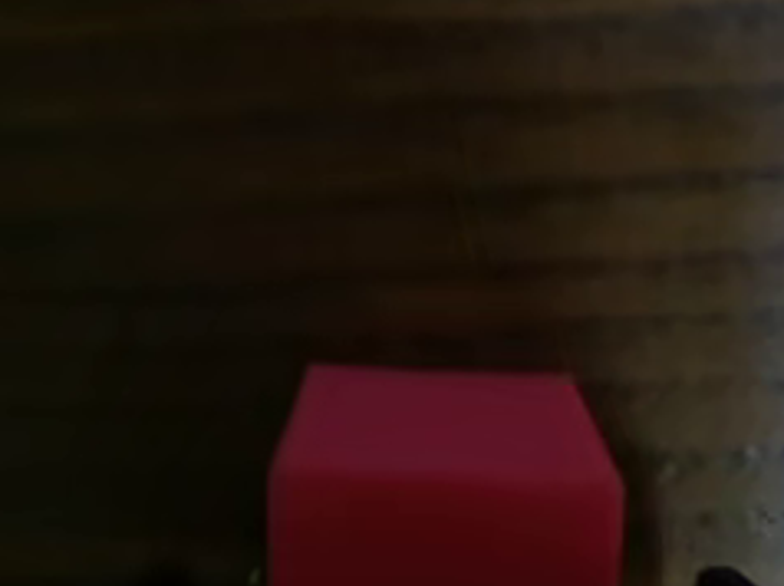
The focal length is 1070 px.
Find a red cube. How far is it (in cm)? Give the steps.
Pixel: (446, 502)
Edge pixels: (272, 574), (617, 584)
Apparent span = sqrt((617 - 272)**2 + (584 - 574)**2) = 345 px
Physical span ~ 2.5 cm
Depth = focal length * physical span / apparent span = 1070 * 2.5 / 345 = 7.8 cm
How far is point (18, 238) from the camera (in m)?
0.100
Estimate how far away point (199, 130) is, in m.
0.099
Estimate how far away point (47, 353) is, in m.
0.102
